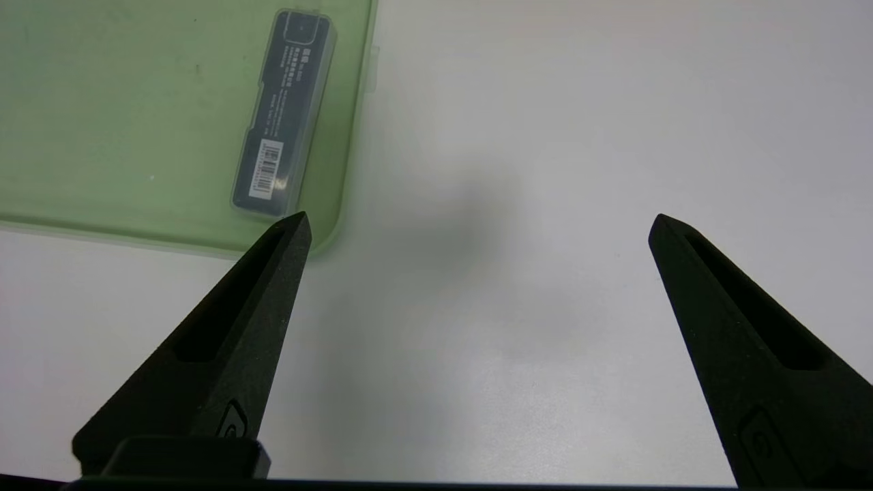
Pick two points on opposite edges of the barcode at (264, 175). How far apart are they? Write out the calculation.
True span ≈ 3.4 cm
Edge pixels: (259, 198), (272, 140)
Span in the image = sqrt((272 - 259)^2 + (198 - 140)^2) = 59 px
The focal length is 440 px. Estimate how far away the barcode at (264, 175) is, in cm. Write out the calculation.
Depth = focal length * true span / span in the image = 440 * 3.4 / 59 = 25.4 cm
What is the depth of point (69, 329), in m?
0.263
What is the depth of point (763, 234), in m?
0.264
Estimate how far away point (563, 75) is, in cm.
27.5
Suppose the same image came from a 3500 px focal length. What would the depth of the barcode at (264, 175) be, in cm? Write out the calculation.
Depth = focal length * true span / span in the image = 3500 * 3.4 / 59 = 201.7 cm
